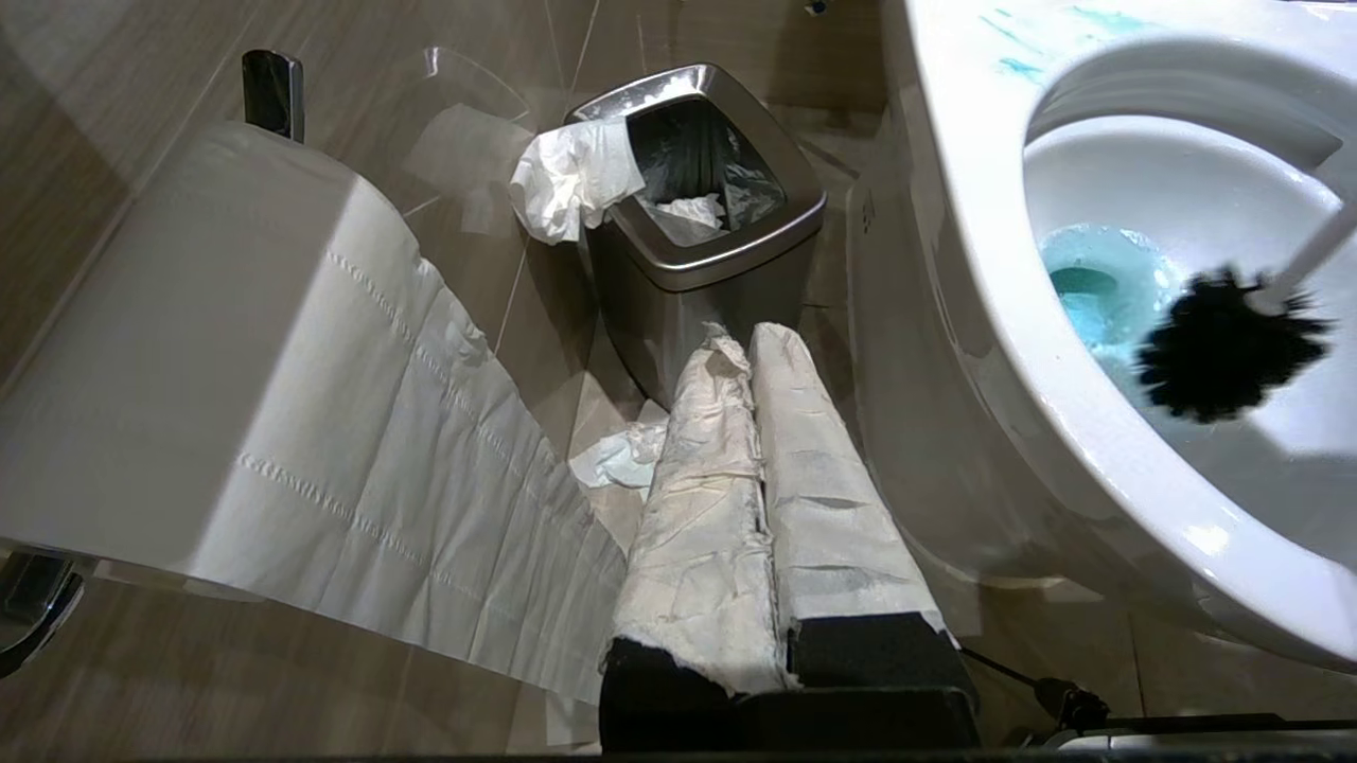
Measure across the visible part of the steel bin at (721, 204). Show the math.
True size ≈ 21.9 cm
Endpoints: (592, 272), (807, 160)
Size in pixels = √((807 − 592)² + (272 − 160)²) = 242 px
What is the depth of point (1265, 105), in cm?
50.0
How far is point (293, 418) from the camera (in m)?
0.16
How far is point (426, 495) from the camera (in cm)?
22.5
